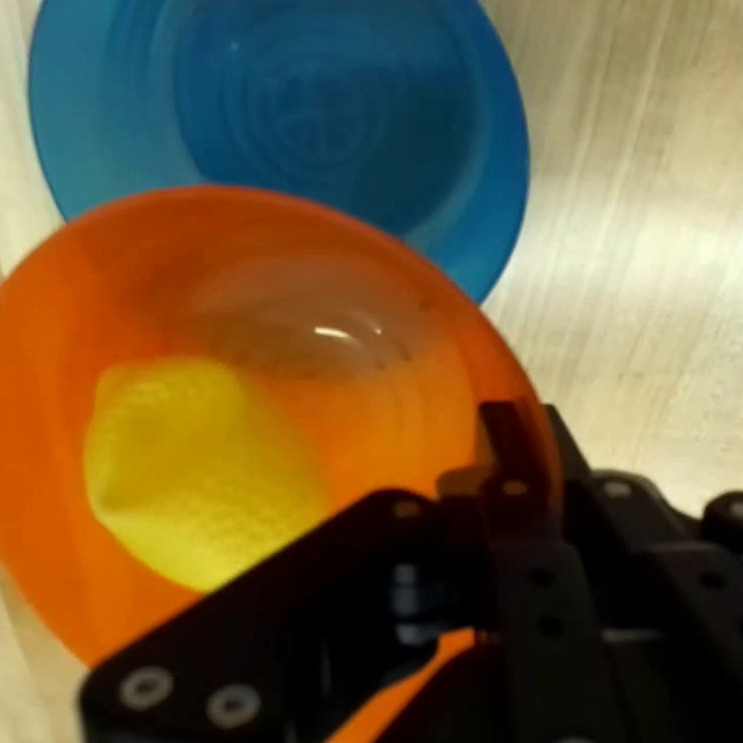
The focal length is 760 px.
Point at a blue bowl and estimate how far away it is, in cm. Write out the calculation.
Pixel: (337, 101)
Edge pixels: (38, 150), (528, 150)
Apparent span = 528 - 38 = 490 px
Physical span ≈ 15.0 cm
Distance = focal length * physical span / apparent span = 760 * 15.0 / 490 = 23.3 cm
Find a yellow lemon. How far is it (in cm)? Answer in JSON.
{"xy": [204, 416], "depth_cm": 18.8}
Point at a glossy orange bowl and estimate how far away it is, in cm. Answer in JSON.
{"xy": [236, 367], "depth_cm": 19.2}
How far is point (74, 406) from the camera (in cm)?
18.9
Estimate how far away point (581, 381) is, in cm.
24.9
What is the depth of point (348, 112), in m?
0.213
